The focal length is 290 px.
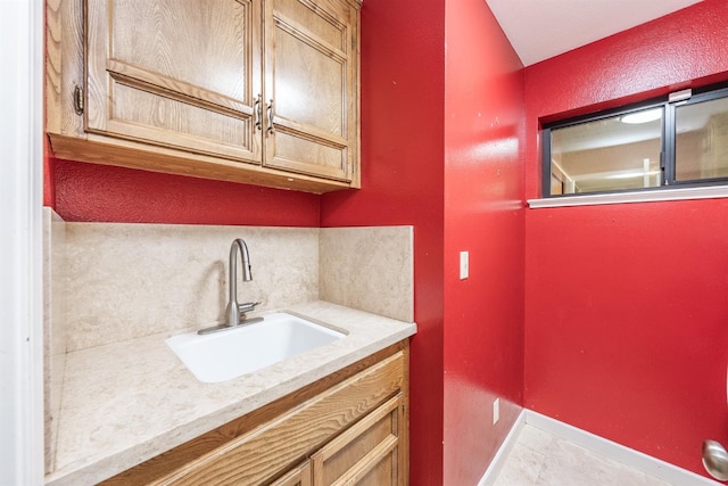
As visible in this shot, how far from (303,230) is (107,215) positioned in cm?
76

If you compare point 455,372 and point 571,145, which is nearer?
point 455,372

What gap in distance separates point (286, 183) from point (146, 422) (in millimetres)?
968

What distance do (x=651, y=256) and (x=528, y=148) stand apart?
34.8 inches

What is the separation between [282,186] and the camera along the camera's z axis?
1349 millimetres

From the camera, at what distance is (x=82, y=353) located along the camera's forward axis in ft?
2.87

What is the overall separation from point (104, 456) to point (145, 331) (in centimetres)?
67

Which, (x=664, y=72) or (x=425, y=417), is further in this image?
(x=664, y=72)

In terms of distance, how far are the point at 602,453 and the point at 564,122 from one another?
193cm

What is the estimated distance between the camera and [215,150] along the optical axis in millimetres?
903

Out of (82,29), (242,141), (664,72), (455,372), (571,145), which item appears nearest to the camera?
(82,29)

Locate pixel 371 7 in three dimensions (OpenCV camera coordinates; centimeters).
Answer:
(3, -105, 128)

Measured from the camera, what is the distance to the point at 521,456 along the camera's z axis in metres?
1.57

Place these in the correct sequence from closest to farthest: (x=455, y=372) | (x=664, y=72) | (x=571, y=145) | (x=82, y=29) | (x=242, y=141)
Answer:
(x=82, y=29) → (x=242, y=141) → (x=455, y=372) → (x=664, y=72) → (x=571, y=145)

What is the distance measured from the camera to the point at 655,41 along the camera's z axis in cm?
143

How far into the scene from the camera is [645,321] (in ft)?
4.84

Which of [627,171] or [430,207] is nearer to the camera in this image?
[430,207]

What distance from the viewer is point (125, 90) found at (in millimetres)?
744

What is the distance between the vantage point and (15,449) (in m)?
0.35

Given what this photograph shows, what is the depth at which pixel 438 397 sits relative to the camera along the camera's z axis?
1080mm

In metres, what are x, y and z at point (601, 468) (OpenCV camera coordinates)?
(1.23, 1.17, 1.48)

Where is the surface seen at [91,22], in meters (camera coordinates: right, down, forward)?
(-0.66, -0.53, 0.69)

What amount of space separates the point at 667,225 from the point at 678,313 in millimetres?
430
